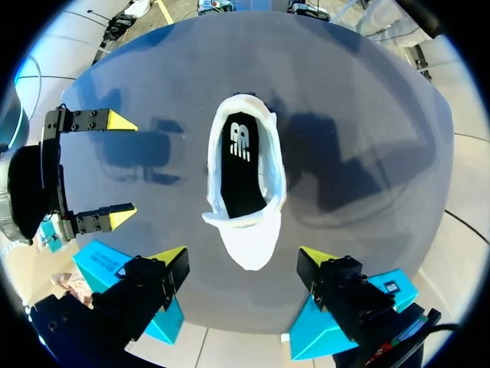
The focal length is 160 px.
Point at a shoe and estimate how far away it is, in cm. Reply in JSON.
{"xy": [246, 169], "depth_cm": 24.1}
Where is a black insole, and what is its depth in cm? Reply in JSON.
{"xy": [243, 199], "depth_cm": 25.2}
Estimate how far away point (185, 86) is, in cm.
24.9
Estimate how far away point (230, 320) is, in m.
0.412
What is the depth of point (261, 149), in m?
0.230
